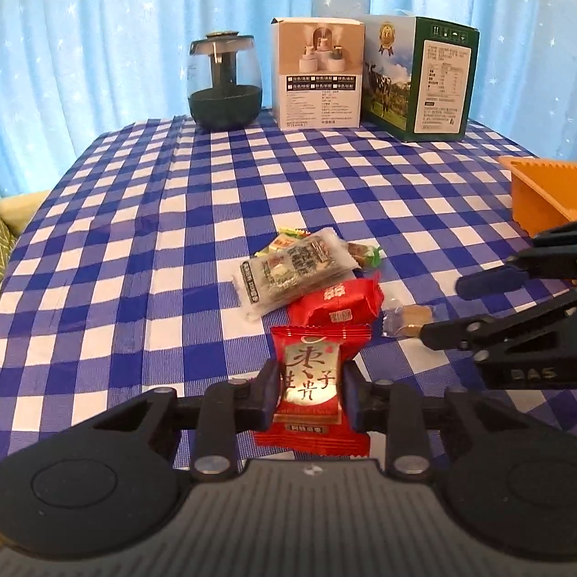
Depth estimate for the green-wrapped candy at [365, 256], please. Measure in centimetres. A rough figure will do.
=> 27cm.
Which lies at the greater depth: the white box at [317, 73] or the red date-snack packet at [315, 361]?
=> The white box.
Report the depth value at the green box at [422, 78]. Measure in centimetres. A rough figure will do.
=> 42cm.
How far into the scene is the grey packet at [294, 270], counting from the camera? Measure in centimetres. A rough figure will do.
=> 24cm.
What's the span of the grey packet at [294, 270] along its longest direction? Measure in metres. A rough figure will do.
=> 0.09m.
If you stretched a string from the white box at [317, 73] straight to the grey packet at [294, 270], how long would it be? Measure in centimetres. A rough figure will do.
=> 39cm.
